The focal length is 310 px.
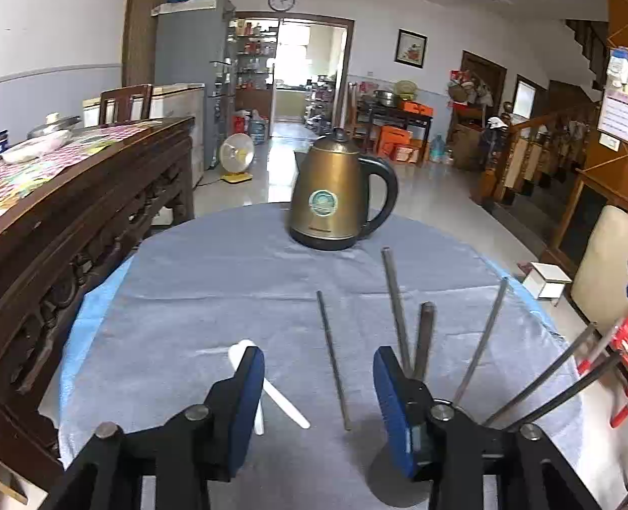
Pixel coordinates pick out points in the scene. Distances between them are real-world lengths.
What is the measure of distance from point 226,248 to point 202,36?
2.705 m

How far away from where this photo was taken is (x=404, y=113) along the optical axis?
373.3 cm

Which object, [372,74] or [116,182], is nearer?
[116,182]

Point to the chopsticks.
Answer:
(422, 341)

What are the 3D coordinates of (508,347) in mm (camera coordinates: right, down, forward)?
(333, 153, 433)

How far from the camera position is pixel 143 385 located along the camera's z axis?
31.4 cm

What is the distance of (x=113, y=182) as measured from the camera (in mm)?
481

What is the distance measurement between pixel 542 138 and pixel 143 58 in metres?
4.108

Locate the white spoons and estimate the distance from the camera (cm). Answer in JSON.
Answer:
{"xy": [284, 401], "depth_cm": 33.0}

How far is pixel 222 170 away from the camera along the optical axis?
2962 millimetres

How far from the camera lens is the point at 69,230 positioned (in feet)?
1.177

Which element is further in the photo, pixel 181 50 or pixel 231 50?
pixel 231 50

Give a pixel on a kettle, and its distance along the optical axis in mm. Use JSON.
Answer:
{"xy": [337, 197], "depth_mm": 581}

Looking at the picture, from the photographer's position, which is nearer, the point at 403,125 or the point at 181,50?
the point at 181,50

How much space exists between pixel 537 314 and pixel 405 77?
15.416ft

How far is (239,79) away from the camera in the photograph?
3987 mm

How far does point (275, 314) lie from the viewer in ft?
1.494

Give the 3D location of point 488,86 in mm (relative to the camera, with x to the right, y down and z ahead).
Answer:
(2972, -2973, 4129)

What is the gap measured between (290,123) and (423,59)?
2.462m

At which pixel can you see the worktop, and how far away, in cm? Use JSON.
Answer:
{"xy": [226, 283], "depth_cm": 50.5}

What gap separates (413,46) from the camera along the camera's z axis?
12.492ft
